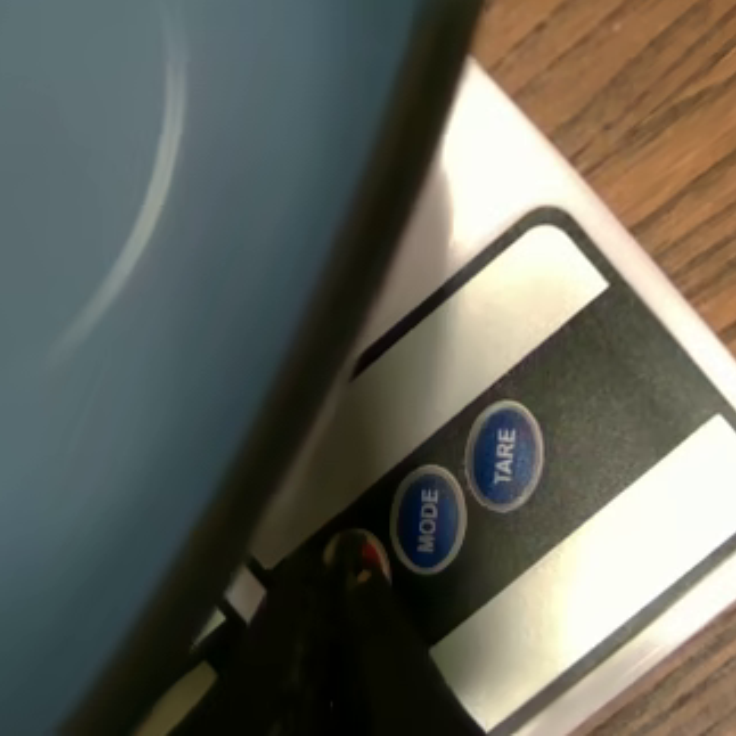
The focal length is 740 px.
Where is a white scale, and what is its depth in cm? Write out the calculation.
Location: (534, 322)
Opposite edges: (332, 410), (728, 605)
Size in the image = √((728 − 332)² + (605 − 410)²) = 441 px
Physical size ≈ 6.4 cm
Distance = focal length × physical size / size in the image = 740 × 6.4 / 441 = 10.7 cm
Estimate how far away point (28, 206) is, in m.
0.115
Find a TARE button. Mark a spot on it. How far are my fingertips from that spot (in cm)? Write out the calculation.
Where the fingertips would meet: pixel (335, 589), depth ≈ 9.5 cm
TARE button: pixel (504, 447), depth ≈ 10.6 cm
Forward = object depth − fingertip depth = 10.6 − 9.5 = 1.1 cm
Right of the fingertips ≈ 2.4 cm
Down from the fingertips ≈ -1.7 cm
Straight-line distance = √(forward² + right² + down²) = √(1.1² + 2.4² + (-1.7)²) = 3.1 cm
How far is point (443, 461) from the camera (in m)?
0.106
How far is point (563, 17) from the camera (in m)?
0.128
